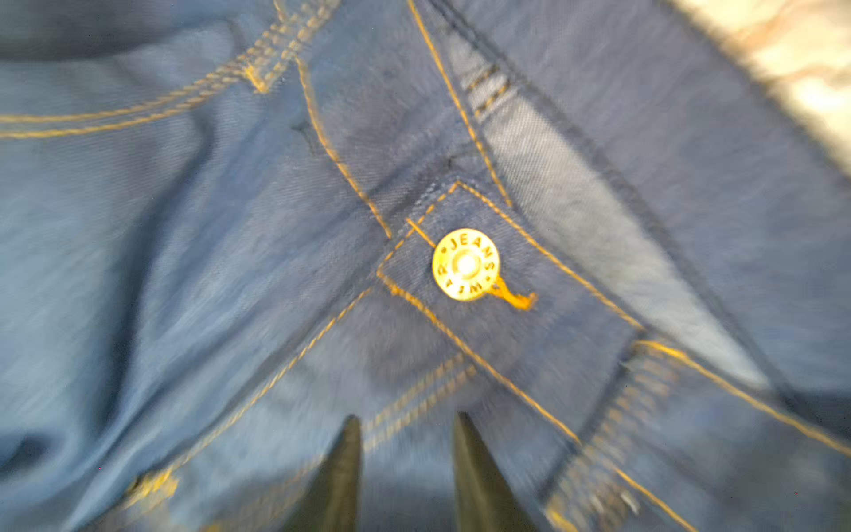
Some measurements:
Prompt: Quick one: lateral offset from the jaws to the waist button @ (466, 264)? Roughly is fine. Don't use digits.
Response: One inch to the right.

